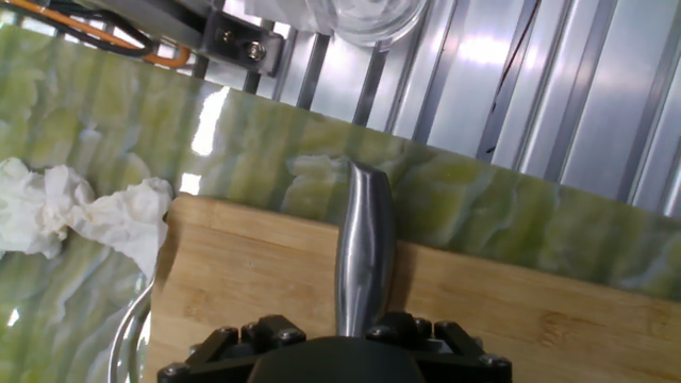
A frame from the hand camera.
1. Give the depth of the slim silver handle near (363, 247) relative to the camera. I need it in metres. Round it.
Roughly 0.26 m.
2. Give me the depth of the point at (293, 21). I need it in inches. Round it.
Around 12 in.
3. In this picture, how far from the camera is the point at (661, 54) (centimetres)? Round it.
That's 27 cm.
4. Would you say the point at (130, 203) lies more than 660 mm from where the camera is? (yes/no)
no
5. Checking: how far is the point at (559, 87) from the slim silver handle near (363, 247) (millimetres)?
Roughly 148 mm in a straight line.
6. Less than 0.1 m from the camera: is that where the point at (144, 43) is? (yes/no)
no
